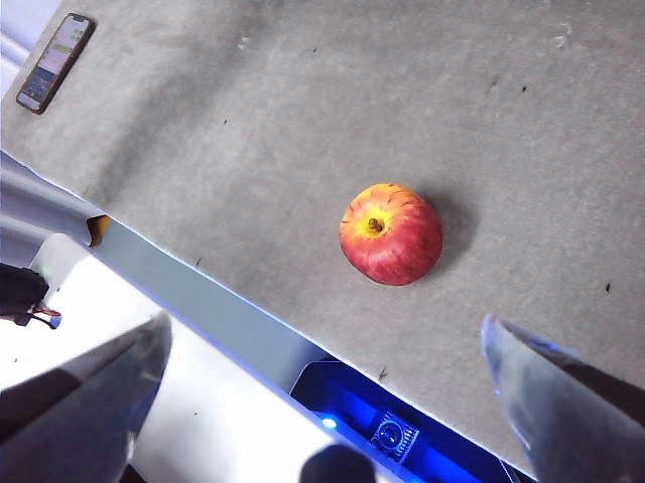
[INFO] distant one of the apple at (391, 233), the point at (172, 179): The point at (172, 179)
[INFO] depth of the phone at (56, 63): 67.6 centimeters
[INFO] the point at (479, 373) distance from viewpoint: 31.2 centimeters
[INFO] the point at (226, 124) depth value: 49.5 centimeters
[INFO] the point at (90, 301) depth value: 50.1 centimeters
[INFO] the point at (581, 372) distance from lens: 9.8 centimeters
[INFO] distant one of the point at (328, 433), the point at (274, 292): The point at (274, 292)
